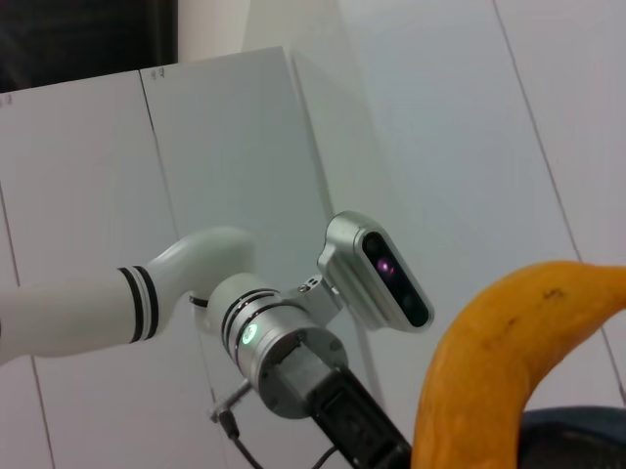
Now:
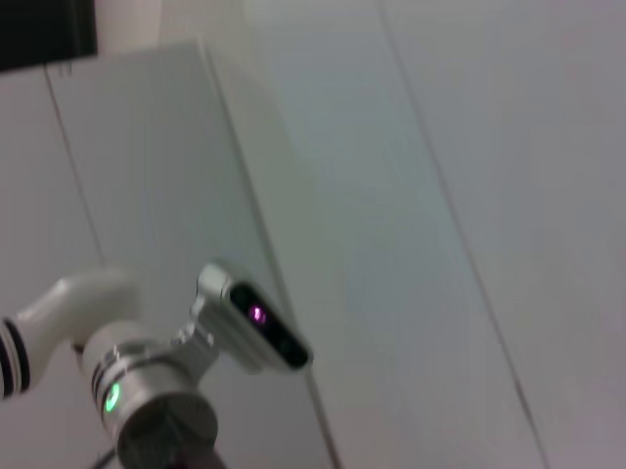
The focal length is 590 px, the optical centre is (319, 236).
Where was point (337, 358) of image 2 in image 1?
[414, 357]
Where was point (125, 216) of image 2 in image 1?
[207, 212]
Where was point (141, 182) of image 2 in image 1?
[223, 180]
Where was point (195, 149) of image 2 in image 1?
[275, 150]
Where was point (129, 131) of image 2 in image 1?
[214, 131]
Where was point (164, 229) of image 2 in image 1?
[243, 226]
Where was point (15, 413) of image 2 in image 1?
[95, 396]
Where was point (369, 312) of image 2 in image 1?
[454, 306]
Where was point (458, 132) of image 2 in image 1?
[569, 112]
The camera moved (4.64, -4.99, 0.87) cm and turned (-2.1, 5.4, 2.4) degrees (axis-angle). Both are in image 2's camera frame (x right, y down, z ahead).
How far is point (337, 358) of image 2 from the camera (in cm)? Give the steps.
Same point in image 1: (414, 357)
Lens distortion: small
Without the rotation = (414, 357) rotated by (2.1, -5.4, -2.4) degrees = (362, 331)
Disparity in y = 331 - 358 = -27 px
Pixels from centre = 331 - 236 = 95 px
Depth = (focal length · move down - pixels from centre · move ahead) / disparity = (590 · (-4.99) - 95 · 0.87) / (-27) = (-2944.1 - 82.65) / (-27) = -3026.75 / (-27) = 112.1 cm
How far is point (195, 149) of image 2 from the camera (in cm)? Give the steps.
Same point in image 1: (275, 150)
Lens distortion: small
Without the rotation = (275, 150) rotated by (2.1, -5.4, -2.4) degrees = (214, 130)
Disparity in x = 214 - 195 = 19 px
Pixels from centre = 214 - 319 = -105 px
Depth = (focal length · move right - pixels from centre · move ahead) / disparity = (590 · 4.64 - (-105) · 0.87) / 19 = (2737.6 - (-91.35)) / 19 = 2828.95 / 19 = 148.9 cm
